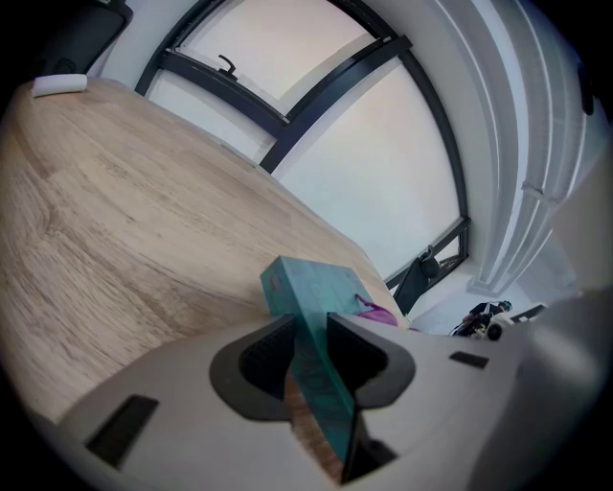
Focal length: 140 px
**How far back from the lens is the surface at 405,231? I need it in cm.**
110.1 cm.

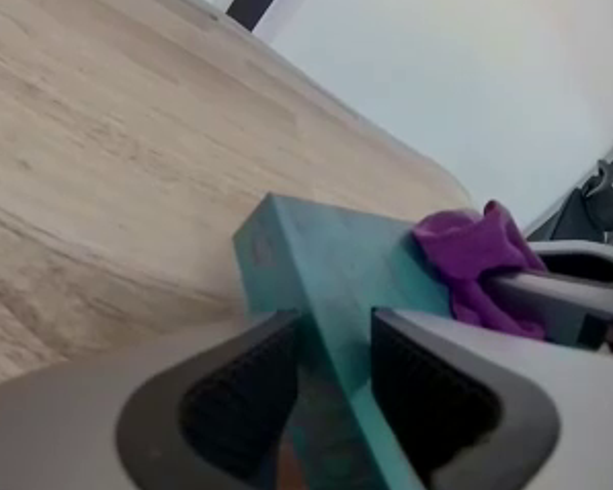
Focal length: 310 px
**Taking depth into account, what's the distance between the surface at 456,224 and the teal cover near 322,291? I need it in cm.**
9.5 cm.

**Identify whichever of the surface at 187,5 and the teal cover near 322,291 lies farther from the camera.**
The surface at 187,5.

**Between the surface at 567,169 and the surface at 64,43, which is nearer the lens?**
The surface at 64,43.

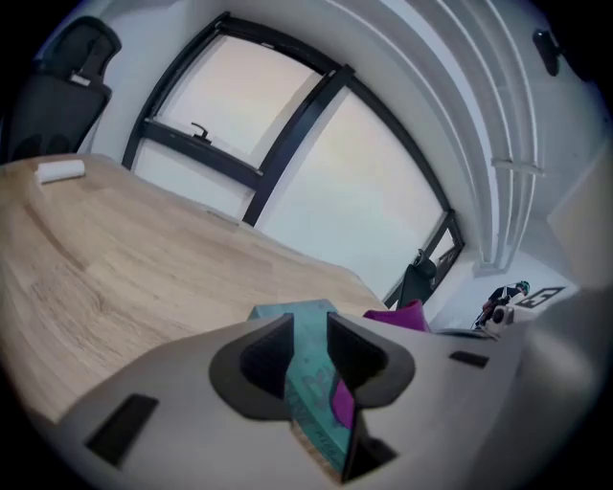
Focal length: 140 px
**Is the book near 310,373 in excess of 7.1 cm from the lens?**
Yes.

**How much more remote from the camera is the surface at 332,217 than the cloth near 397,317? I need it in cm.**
84.3 cm.

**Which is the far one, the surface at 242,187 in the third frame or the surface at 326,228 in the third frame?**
The surface at 326,228 in the third frame.

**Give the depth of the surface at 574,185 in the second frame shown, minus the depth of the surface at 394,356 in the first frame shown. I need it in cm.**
113.4 cm.

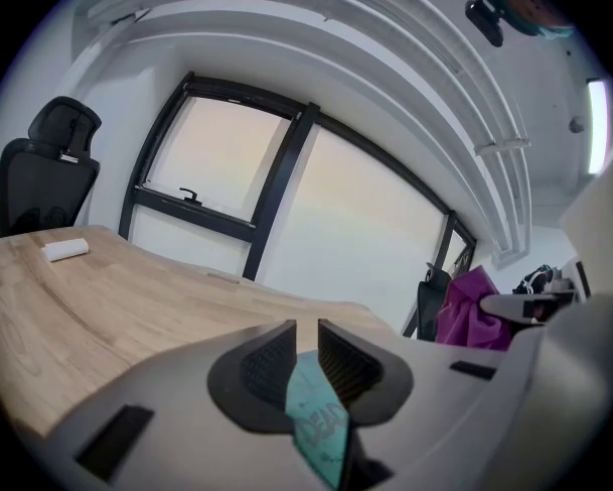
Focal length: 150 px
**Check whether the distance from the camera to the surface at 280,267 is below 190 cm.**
Yes.

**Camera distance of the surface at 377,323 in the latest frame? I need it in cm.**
55.2 cm.

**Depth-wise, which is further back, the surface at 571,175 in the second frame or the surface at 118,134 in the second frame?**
The surface at 571,175 in the second frame.

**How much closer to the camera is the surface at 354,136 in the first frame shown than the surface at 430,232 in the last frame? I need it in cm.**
56.6 cm.

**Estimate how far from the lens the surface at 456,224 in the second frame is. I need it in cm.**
16.3 cm.

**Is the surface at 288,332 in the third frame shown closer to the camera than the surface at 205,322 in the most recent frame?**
Yes.

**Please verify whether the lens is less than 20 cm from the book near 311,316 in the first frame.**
Yes.

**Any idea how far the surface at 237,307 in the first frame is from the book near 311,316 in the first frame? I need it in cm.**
6.0 cm.

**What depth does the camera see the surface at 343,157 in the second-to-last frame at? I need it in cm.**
81.0 cm.

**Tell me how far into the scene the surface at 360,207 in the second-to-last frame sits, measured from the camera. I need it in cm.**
97.3 cm.

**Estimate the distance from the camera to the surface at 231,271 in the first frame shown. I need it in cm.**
12.1 cm.

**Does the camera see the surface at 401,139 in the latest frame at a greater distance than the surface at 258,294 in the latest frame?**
Yes.

